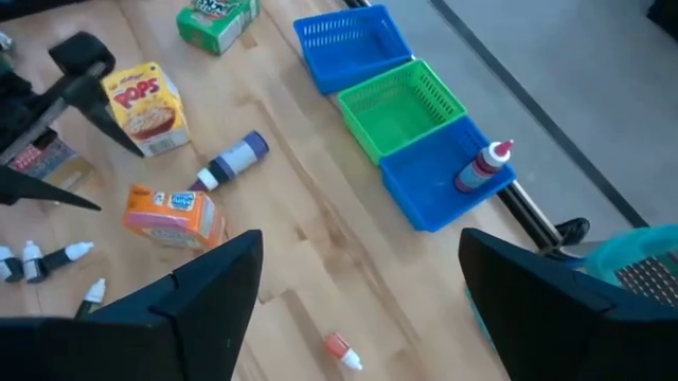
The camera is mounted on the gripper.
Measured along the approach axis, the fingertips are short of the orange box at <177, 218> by 0.185 m.
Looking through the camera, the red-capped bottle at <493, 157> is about 0.410 m away.
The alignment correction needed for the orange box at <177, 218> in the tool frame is 0.156 m left and 0.078 m down.
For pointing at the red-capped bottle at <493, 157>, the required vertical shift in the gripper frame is down.
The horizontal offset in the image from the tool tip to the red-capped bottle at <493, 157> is 0.174 m right.
